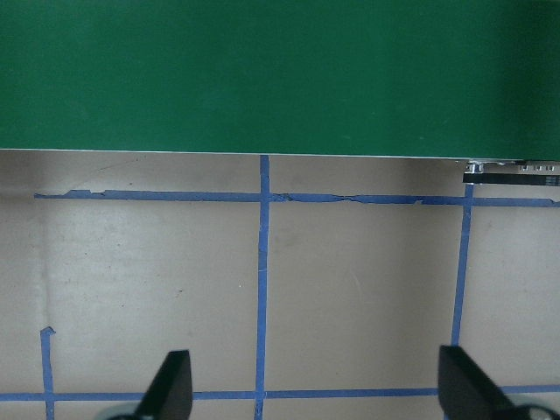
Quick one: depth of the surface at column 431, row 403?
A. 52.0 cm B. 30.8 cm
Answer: A. 52.0 cm
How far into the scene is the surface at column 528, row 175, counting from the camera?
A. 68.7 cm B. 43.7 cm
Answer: B. 43.7 cm
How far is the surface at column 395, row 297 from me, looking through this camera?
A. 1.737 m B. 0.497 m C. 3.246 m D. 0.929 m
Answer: B. 0.497 m
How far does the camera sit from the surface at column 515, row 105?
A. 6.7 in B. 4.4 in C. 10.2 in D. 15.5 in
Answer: D. 15.5 in
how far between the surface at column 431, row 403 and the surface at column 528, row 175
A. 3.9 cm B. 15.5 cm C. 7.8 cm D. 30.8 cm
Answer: D. 30.8 cm
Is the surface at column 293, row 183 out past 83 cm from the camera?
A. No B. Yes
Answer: A. No
